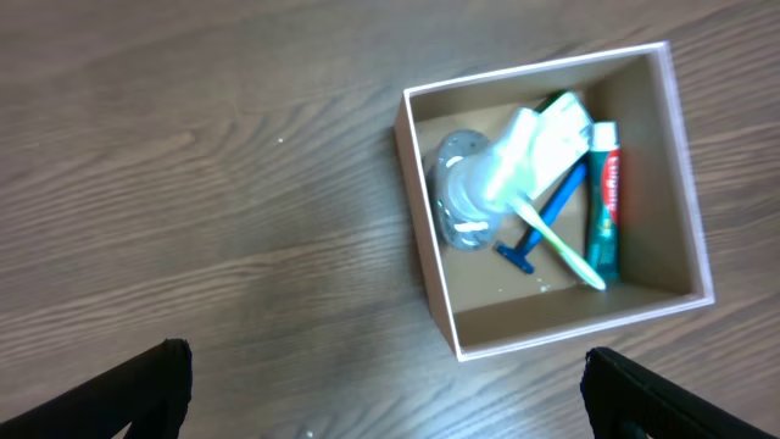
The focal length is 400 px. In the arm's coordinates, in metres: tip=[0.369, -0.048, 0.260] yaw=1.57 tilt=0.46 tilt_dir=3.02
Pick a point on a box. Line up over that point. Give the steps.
Box: pixel (505, 310)
Spot straight below the gripper: (371, 258)
Error right in the picture ≈ 0.117 m
Error up in the picture ≈ -0.042 m
Picture right, in the arm's axes = (cos(yaw), sin(yaw)) = (cos(1.57), sin(1.57)) = (0.001, 1.000)
Picture up, in the arm's axes = (-sin(yaw), cos(yaw)) = (-1.000, 0.001)
Move = error right · picture right + error up · picture up = 0.117 · (0.001, 1.000) + (-0.042) · (-1.000, 0.001) = (0.042, 0.117) m
Target = tip + move = (0.369, -0.048) + (0.042, 0.117) = (0.411, 0.069) m
Length of the move = √(0.042² + 0.117²) = 0.124 m
Lined up before the move (within 0.02 m)? 0.124 ≥ 0.02, so no
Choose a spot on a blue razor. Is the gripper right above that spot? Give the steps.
Blue razor: pixel (516, 255)
Spot straight below the gripper: (371, 258)
Error right in the picture ≈ 0.133 m
Error up in the picture ≈ 0.005 m
Picture right, in the arm's axes = (cos(yaw), sin(yaw)) = (cos(1.57), sin(1.57)) = (0.001, 1.000)
Picture up, in the arm's axes = (-sin(yaw), cos(yaw)) = (-1.000, 0.001)
Move = error right · picture right + error up · picture up = 0.133 · (0.001, 1.000) + 0.005 · (-1.000, 0.001) = (-0.005, 0.133) m
Target = tip + move = (0.369, -0.048) + (-0.005, 0.133) = (0.364, 0.085) m
Length of the move = √((-0.005)² + 0.133²) = 0.133 m
Lined up (within 0.02 m)? 0.133 ≥ 0.02, so no
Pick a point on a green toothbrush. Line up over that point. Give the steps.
Green toothbrush: pixel (545, 232)
Spot straight below the gripper: (371, 258)
Error right in the picture ≈ 0.151 m
Error up in the picture ≈ 0.027 m
Picture right, in the arm's axes = (cos(yaw), sin(yaw)) = (cos(1.57), sin(1.57)) = (0.001, 1.000)
Picture up, in the arm's axes = (-sin(yaw), cos(yaw)) = (-1.000, 0.001)
Move = error right · picture right + error up · picture up = 0.151 · (0.001, 1.000) + 0.027 · (-1.000, 0.001) = (-0.027, 0.151) m
Target = tip + move = (0.369, -0.048) + (-0.027, 0.151) = (0.342, 0.103) m
Length of the move = √((-0.027)² + 0.151²) = 0.153 m
Lined up before the move (within 0.02 m)? 0.153 ≥ 0.02, so no
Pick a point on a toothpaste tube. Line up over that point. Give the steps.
Toothpaste tube: pixel (605, 150)
Spot straight below the gripper: (371, 258)
Error right in the picture ≈ 0.197 m
Error up in the picture ≈ 0.097 m
Picture right, in the arm's axes = (cos(yaw), sin(yaw)) = (cos(1.57), sin(1.57)) = (0.001, 1.000)
Picture up, in the arm's axes = (-sin(yaw), cos(yaw)) = (-1.000, 0.001)
Move = error right · picture right + error up · picture up = 0.197 · (0.001, 1.000) + 0.097 · (-1.000, 0.001) = (-0.097, 0.197) m
Target = tip + move = (0.369, -0.048) + (-0.097, 0.197) = (0.272, 0.149) m
Length of the move = √((-0.097)² + 0.197²) = 0.220 m
Lined up before the move (within 0.02 m)? 0.220 ≥ 0.02, so no
